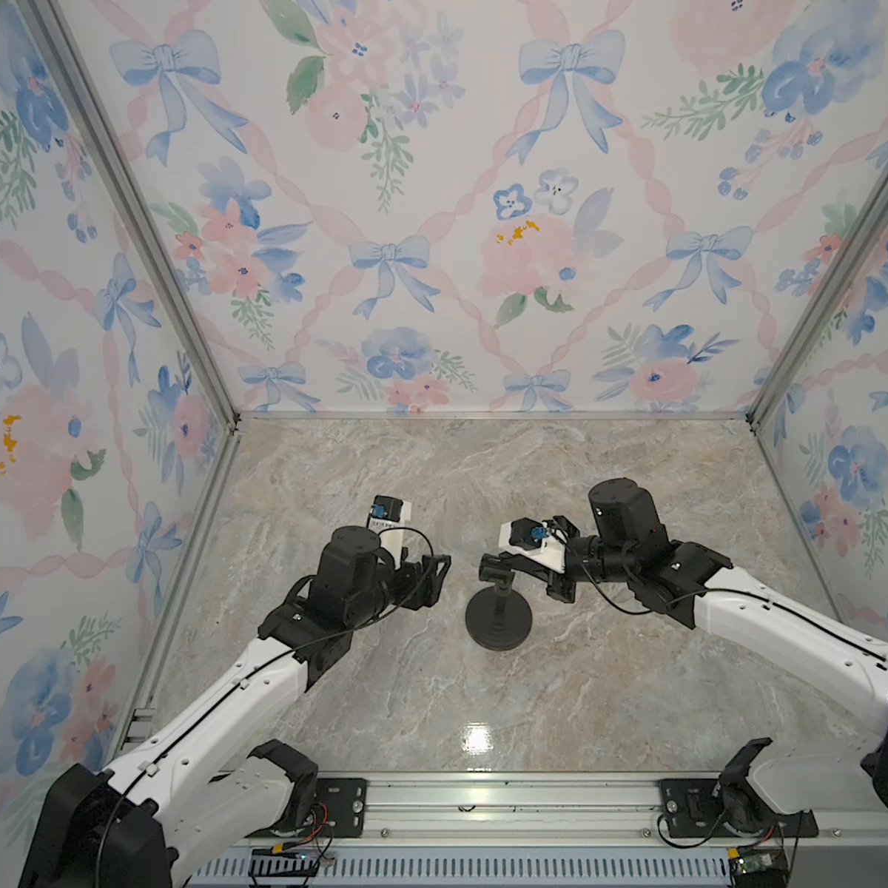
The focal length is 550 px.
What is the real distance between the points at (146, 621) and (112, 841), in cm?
63.8
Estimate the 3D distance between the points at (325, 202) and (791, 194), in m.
0.759
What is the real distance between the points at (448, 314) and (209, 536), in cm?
62.6
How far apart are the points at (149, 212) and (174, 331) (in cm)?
21.4
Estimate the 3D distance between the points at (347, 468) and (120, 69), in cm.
70.5
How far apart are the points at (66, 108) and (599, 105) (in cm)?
74.8
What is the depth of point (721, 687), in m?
0.868
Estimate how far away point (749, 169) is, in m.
0.870
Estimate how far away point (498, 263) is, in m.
0.988
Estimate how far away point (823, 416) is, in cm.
105.3
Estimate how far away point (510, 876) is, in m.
0.714
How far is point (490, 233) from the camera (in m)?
0.951
